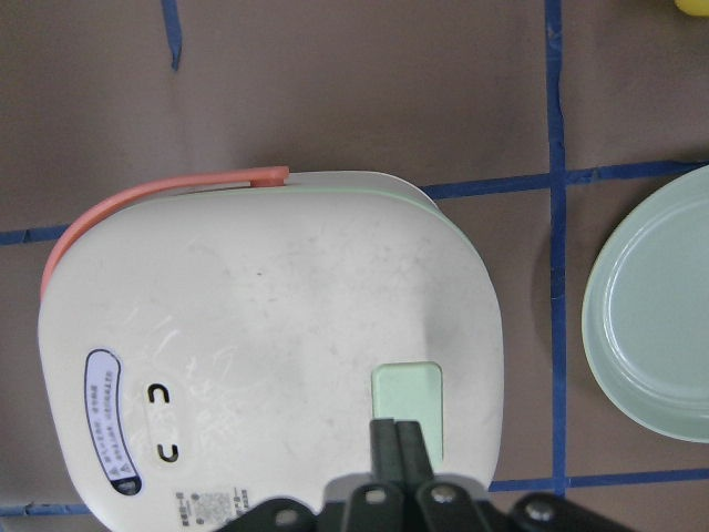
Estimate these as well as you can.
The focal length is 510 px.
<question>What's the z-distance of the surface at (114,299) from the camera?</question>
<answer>~18.5 cm</answer>
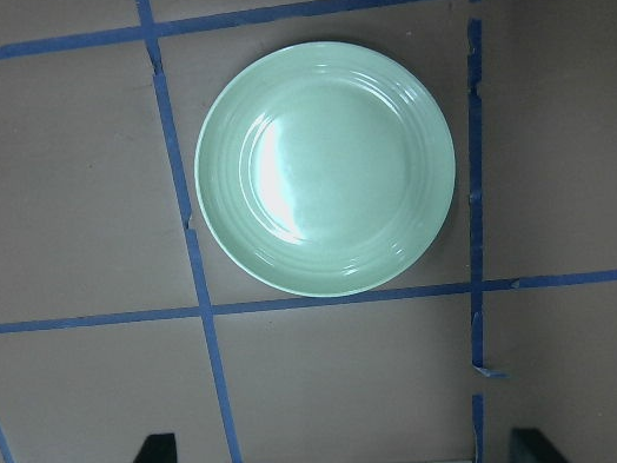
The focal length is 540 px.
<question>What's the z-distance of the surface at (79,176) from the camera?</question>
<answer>~45.0 cm</answer>
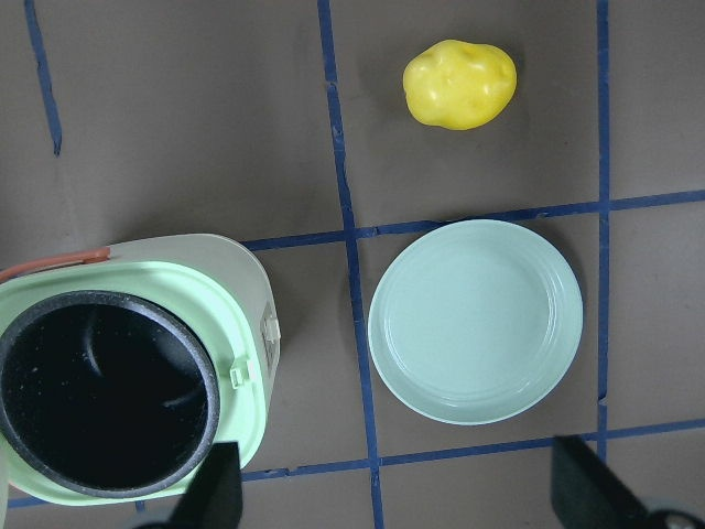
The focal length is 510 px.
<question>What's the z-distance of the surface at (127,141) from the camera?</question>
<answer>~44.9 cm</answer>
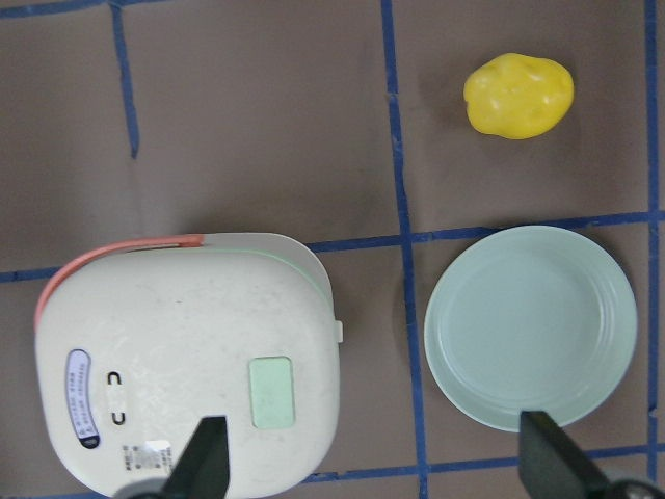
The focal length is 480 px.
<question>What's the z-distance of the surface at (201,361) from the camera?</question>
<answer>~28.6 cm</answer>
